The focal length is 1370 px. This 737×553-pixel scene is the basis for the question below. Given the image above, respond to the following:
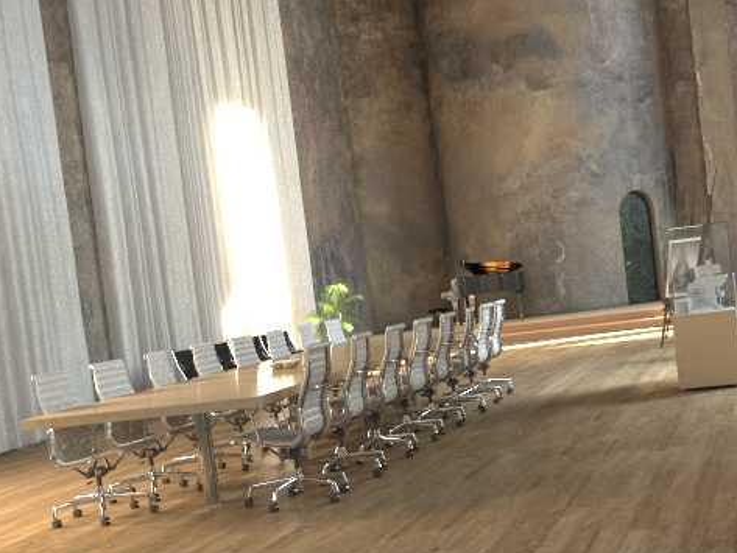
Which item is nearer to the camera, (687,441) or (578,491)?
(578,491)

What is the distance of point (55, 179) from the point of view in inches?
645

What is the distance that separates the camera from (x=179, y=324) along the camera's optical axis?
19.2 meters

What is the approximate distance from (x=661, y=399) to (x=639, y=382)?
1.93 m

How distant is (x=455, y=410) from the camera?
1220 cm

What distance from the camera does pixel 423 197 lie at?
96.5ft

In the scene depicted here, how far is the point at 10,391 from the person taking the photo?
14.8 m

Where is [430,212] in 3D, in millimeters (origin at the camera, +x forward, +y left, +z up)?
(29547, -1349, 1352)

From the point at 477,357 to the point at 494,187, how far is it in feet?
47.4

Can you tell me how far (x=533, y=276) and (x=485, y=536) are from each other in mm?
20865

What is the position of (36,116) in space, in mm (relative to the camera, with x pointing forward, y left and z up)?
(16253, 3823, 1833)

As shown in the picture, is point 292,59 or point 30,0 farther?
point 292,59

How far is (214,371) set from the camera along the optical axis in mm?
11920

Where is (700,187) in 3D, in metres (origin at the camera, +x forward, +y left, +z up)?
(28.46, -6.92, 1.84)

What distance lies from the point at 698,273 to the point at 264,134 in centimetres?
779

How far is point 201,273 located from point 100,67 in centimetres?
350

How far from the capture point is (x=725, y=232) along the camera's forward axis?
48.3 m

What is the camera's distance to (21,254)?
50.5 ft

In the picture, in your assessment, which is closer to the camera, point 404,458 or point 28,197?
point 404,458

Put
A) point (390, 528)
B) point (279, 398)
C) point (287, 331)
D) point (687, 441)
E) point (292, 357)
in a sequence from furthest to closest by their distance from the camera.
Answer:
1. point (287, 331)
2. point (292, 357)
3. point (687, 441)
4. point (279, 398)
5. point (390, 528)

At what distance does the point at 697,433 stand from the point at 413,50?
68.2 ft

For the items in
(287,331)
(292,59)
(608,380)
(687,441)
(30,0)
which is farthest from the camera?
(292,59)

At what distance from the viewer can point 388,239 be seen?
28893 millimetres
